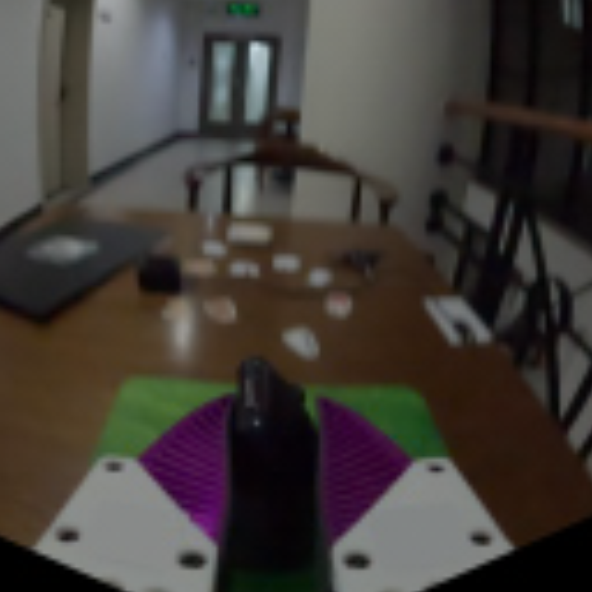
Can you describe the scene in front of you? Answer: I'm looking along a brown wooden table with a scattering of small pale items, a small black object and a flat dark item on the left. A wooden chair stands at the far end, and beyond it a dim hallway leads to a double door. Part of a gripper with purple ribbed pieces is in the foreground, over a green patch.
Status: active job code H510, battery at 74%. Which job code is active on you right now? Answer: H510
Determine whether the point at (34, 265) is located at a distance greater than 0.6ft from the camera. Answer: Yes
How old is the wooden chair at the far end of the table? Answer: I can't tell the chair's age from a photo.
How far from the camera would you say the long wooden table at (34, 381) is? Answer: The photo places the long wooden table at (34, 381) at a depth of 0.9ft.
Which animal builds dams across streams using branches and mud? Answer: The beaver
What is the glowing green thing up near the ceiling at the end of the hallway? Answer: It looks like a lit sign, probably an exit sign.
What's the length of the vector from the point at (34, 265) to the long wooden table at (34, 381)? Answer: From the point at (34, 265) to the long wooden table at (34, 381) it is 0.7ft.
